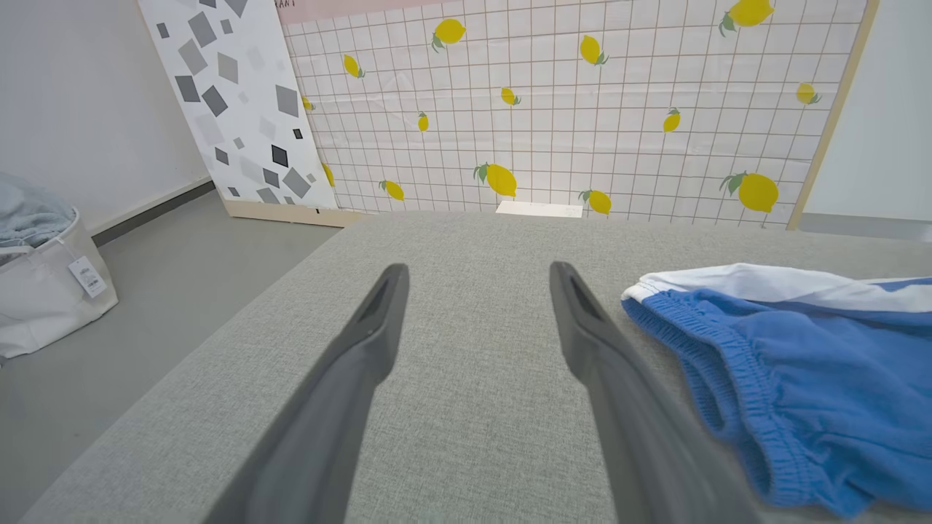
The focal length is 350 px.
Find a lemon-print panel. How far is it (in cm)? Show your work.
Location: (582, 109)
Endpoints: (306, 114), (830, 114)
Size in the image = 830 − 306 = 524 px
Real size ≈ 127.0 cm
Depth = focal length × real size / size in the image = 350 × 127.0 / 524 = 84.8 cm
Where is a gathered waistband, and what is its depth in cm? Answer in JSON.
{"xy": [728, 379], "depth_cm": 18.9}
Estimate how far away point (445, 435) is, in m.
0.21
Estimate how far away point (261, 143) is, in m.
1.19
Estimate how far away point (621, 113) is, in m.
0.79
